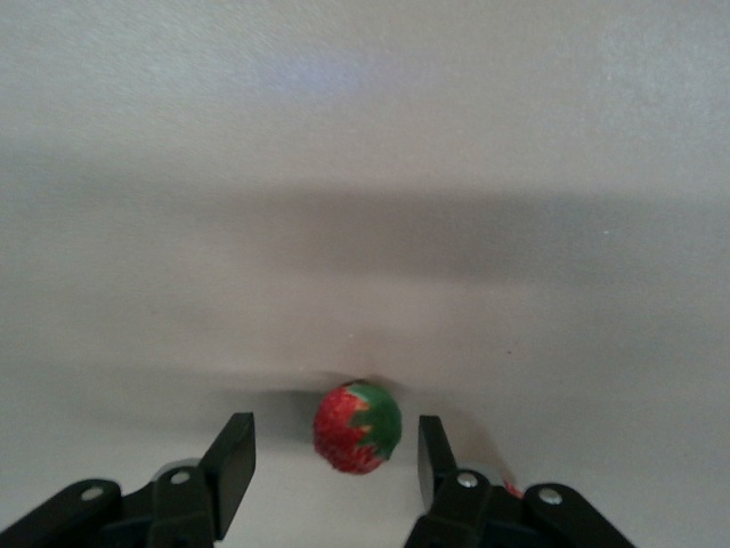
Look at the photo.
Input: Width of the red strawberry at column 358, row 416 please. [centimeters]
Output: 3.1 cm
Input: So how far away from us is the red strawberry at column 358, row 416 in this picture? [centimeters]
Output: 15.4 cm
